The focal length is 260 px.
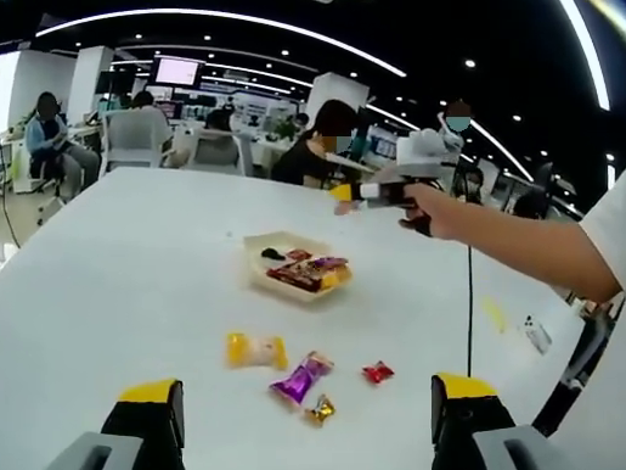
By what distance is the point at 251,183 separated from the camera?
1.017 meters

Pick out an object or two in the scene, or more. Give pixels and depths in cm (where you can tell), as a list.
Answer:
- yellow candy (257, 351): 27.5 cm
- purple candy (302, 380): 25.3 cm
- shallow beige tray (255, 250): 50.2 cm
- white table (89, 290): 27.2 cm
- black cable (471, 315)

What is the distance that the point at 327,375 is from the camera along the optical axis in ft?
0.940

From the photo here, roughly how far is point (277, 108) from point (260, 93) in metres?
0.635

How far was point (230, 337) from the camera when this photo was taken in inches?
11.59

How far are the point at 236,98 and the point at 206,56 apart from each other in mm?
1382

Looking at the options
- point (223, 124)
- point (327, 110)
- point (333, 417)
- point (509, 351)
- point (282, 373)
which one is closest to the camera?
point (333, 417)

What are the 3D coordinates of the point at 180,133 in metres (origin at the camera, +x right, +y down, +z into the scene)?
(-1.240, -0.999, 2.094)

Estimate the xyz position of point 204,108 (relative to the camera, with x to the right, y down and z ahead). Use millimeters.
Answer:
(-2603, -3171, 5431)

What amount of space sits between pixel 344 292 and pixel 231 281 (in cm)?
20.7

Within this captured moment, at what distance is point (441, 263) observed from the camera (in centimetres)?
78.5

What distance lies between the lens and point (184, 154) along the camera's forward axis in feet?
5.667

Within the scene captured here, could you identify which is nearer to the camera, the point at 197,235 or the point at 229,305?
the point at 229,305

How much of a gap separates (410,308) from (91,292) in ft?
1.876

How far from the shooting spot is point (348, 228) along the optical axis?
0.817 m

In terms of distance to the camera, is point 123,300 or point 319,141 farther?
point 319,141

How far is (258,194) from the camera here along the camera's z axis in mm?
889

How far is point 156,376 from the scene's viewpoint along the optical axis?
21.0 centimetres
